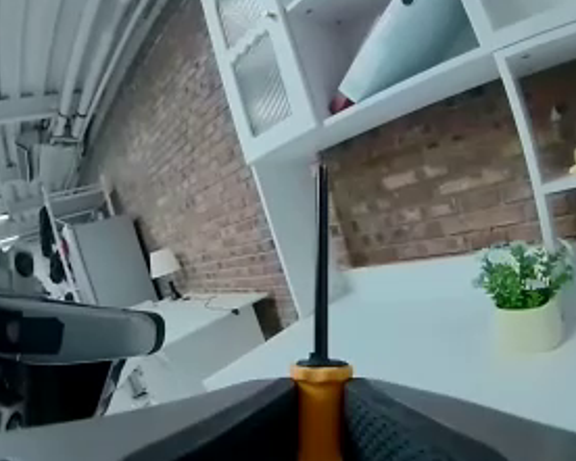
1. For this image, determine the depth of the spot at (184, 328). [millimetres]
1395 mm
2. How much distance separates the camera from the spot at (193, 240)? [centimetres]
206 cm
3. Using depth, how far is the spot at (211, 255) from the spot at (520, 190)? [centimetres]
166 cm
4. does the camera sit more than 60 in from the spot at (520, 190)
nope
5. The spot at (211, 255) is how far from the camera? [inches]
76 in
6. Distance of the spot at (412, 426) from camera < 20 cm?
yep
